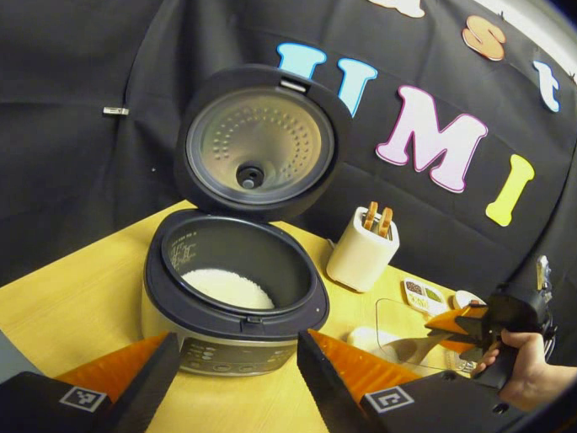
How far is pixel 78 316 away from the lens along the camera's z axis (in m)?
0.28

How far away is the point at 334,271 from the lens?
639mm

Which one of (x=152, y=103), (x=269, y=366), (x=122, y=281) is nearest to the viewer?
(x=269, y=366)

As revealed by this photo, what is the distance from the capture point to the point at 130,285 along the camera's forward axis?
0.39m

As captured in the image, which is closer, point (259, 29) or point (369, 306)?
point (369, 306)

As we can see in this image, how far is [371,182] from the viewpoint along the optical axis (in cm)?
86.1

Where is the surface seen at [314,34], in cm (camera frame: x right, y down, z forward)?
(12.7, -70.3, 72.5)

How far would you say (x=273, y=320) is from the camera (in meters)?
0.26

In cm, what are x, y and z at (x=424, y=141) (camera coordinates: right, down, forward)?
(46.3, -27.6, 78.8)

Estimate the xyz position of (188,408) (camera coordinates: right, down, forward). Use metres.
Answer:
(-0.107, 0.269, 0.233)

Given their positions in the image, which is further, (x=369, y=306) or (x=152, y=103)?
(x=152, y=103)

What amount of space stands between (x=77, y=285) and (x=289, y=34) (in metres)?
1.01

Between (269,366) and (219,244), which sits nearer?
(269,366)

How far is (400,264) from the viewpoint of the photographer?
92.6 centimetres

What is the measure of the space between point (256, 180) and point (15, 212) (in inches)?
29.79

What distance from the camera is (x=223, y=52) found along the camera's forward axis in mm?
773

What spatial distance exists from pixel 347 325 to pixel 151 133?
937mm

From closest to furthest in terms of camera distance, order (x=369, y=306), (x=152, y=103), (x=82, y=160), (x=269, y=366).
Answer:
(x=269, y=366) → (x=369, y=306) → (x=82, y=160) → (x=152, y=103)

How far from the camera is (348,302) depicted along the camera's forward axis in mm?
582

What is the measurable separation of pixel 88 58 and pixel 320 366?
993 mm

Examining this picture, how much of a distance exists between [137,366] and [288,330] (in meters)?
0.19

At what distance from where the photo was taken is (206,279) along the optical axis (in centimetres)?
40.8

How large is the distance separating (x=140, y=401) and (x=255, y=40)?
1.05 meters
